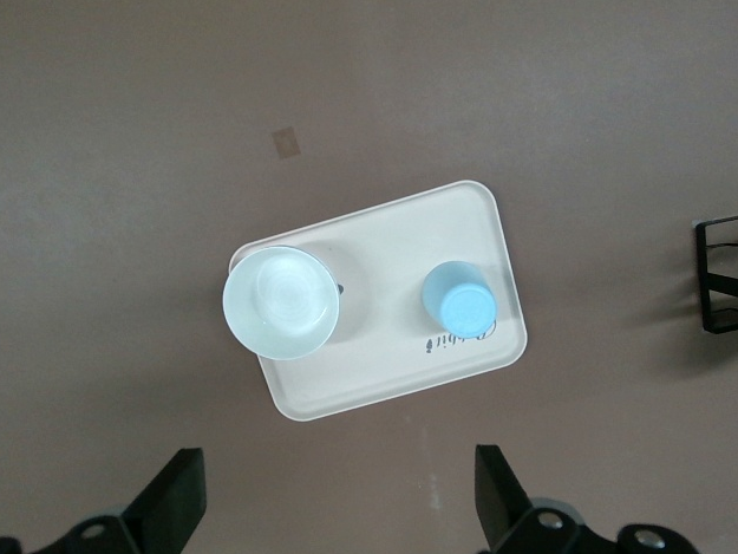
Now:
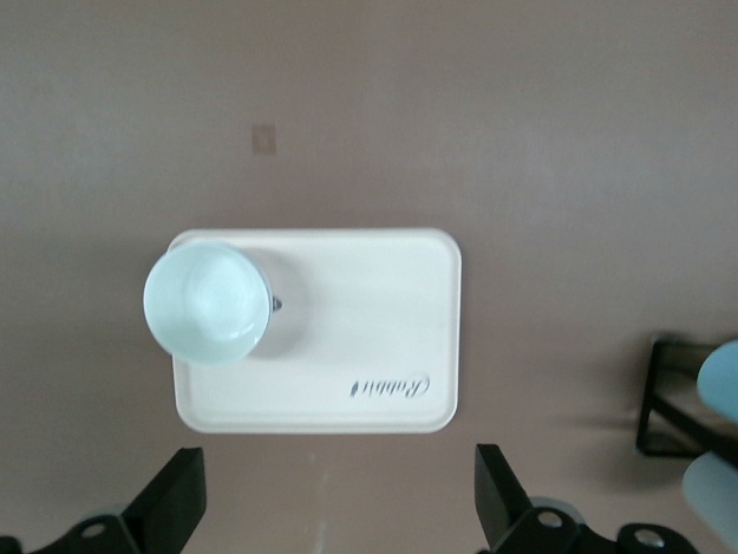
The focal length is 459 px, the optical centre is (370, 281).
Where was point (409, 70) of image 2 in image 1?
[400, 40]
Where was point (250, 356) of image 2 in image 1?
[329, 340]
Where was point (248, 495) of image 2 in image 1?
[360, 467]
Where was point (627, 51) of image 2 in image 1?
out of view
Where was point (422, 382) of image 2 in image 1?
[489, 321]
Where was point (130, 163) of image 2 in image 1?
[174, 200]
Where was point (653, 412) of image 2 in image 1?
[712, 292]
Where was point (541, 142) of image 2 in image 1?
[540, 70]
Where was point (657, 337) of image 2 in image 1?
[697, 220]
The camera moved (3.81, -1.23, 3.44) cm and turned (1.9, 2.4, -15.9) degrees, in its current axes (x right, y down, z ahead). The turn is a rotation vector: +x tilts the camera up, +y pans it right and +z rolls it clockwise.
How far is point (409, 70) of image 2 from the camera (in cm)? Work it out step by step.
Match in image 1: (400, 40)
Lens distortion: small
With the camera's turn undone = (400, 40) rotated by (-1.9, -2.4, 15.9) degrees = (442, 74)
Parallax in x = 442 − 409 = 33 px
Pixels from centre = 442 − 370 = 72 px
Depth = (focal length × move right − pixels from centre × move ahead) ÷ parallax = (459 × 3.81 − 72 × 3.44) ÷ 33 = (1748.79 − 247.68) ÷ 33 = 1501.11 ÷ 33 = 45.5 cm
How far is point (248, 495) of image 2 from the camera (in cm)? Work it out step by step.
Match in image 1: (360, 467)
Lens distortion: small
With the camera's turn undone = (360, 467) rotated by (-1.9, -2.4, 15.9) degrees = (287, 473)
Parallax in x = 287 − 248 = 39 px
Pixels from centre = 287 − 370 = -83 px
Depth = (focal length × move right − pixels from centre × move ahead) ÷ parallax = (459 × 3.81 − (-83) × 3.44) ÷ 39 = (1748.79 − (-285.52)) ÷ 39 = 2034.31 ÷ 39 = 52.2 cm
